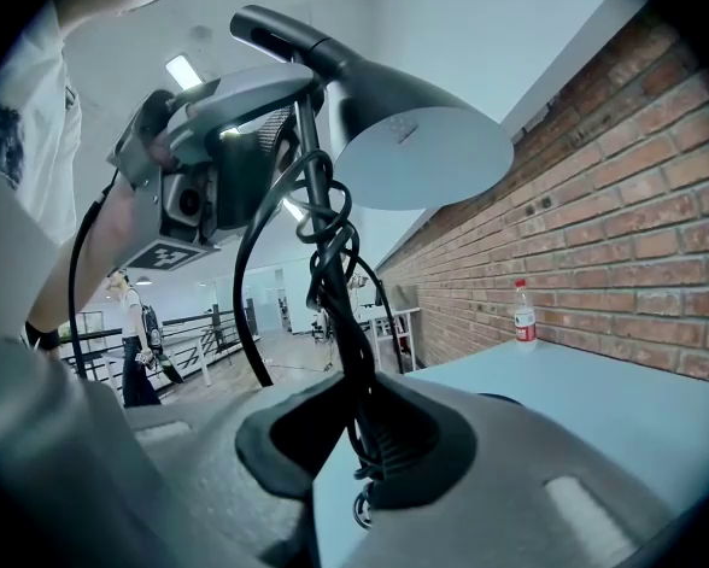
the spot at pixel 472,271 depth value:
33.6 in
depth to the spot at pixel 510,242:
22.2 in
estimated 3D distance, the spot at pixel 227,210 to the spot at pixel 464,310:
45.0 in
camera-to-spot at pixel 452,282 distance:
42.3 in
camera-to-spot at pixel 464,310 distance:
38.0 in
